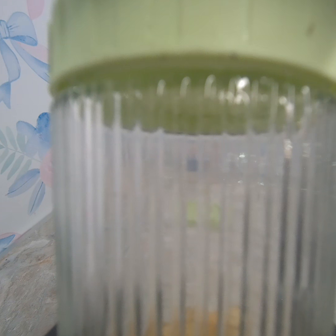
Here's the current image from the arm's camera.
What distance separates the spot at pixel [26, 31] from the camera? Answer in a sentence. The spot at pixel [26, 31] sits about 53.1cm away.
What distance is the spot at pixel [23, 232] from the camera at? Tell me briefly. Looks like 55.9cm.
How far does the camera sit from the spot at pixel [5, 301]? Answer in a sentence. It's roughly 39.5cm from the lens.
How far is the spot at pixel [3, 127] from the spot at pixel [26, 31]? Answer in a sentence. It's about 21.5cm.
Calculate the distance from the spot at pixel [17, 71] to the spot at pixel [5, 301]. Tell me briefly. Somewhere around 44.5cm.
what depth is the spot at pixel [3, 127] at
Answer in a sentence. It's about 51.4cm away.
